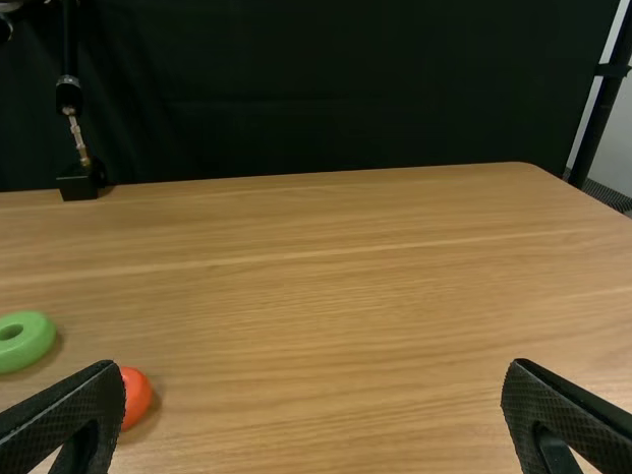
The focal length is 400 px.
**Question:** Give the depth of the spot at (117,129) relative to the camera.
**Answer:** 65.4 centimeters

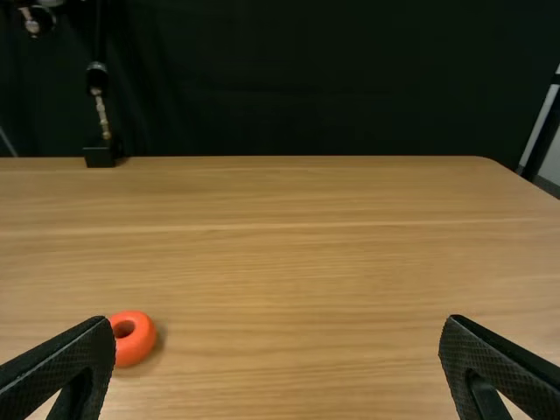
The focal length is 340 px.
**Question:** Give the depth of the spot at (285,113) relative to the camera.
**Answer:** 68.9 centimeters

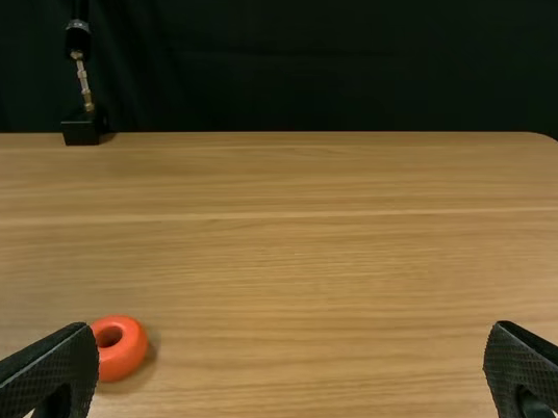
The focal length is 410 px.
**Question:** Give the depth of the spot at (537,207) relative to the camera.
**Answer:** 43.9 centimeters

